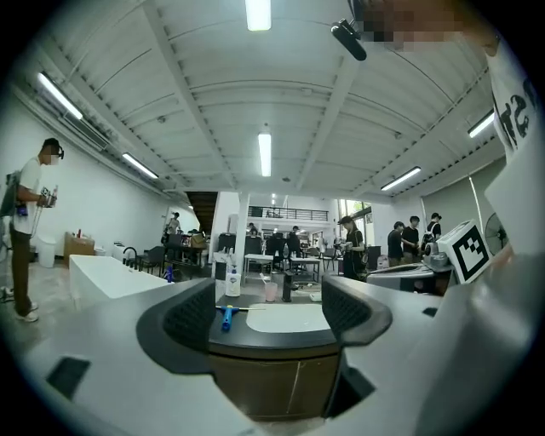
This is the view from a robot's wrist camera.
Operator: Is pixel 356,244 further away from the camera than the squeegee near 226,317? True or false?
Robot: true
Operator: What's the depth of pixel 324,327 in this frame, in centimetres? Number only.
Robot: 44.7
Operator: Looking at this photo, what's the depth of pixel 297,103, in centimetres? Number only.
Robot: 148.6
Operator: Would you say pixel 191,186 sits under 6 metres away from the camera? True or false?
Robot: true
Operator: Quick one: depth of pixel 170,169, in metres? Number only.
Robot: 3.114
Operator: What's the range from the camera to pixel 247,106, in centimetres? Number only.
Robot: 158.2
